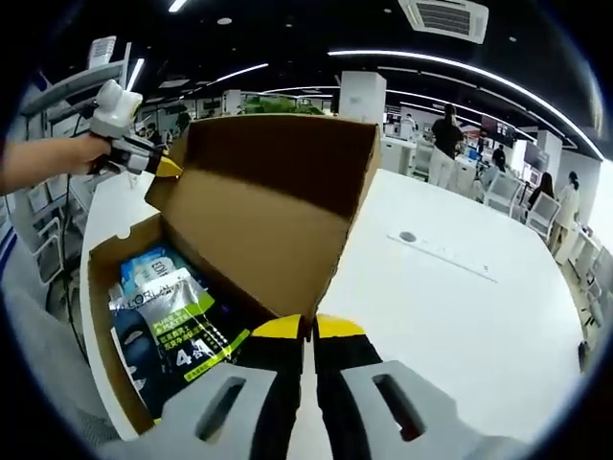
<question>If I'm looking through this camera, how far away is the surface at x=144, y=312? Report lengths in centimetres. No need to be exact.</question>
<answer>14cm</answer>
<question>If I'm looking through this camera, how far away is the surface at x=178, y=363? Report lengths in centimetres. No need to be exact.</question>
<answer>11cm</answer>
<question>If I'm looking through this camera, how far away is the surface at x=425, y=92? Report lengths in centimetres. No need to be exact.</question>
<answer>424cm</answer>
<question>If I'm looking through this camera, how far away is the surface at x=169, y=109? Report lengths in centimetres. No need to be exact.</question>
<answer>434cm</answer>
